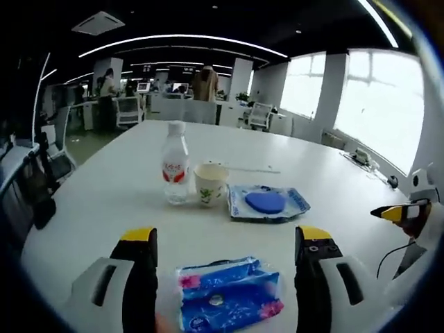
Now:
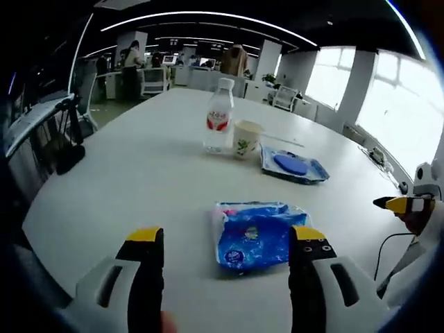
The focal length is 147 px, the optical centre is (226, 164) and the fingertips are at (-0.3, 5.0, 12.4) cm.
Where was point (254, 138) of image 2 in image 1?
[217, 185]
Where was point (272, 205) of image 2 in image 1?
[241, 263]
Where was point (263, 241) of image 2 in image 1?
[230, 305]
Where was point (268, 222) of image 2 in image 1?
[234, 288]
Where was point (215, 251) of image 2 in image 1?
[179, 319]
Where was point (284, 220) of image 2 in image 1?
[252, 283]
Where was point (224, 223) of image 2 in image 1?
[182, 298]
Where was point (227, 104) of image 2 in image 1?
[181, 152]
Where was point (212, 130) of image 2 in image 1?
[169, 182]
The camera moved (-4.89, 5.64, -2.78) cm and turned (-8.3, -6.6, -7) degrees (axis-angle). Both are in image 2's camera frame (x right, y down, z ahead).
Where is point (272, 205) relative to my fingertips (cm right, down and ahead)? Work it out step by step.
Same point in image 1: (241, 263)
Lens distortion: too large to triangulate
Depth ≈ 23.1 cm
Right of the camera ≈ 7.7 cm
Down from the camera ≈ 6.8 cm
From the fingertips = (right, down, depth) - fingertips = (7.7, 6.8, 23.1) - (-0.3, 5.0, 12.4) = (8.0, 1.8, 10.7) cm
Between the fingers? no
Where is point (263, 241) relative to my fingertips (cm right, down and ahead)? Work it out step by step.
Same point in image 1: (230, 305)
Lens distortion: too large to triangulate
Depth ≈ 17.0 cm
Right of the camera ≈ 4.8 cm
Down from the camera ≈ 10.0 cm
From the fingertips = (right, down, depth) - fingertips = (4.8, 10.0, 17.0) - (-0.3, 5.0, 12.4) = (5.1, 5.0, 4.6) cm
Between the fingers? no
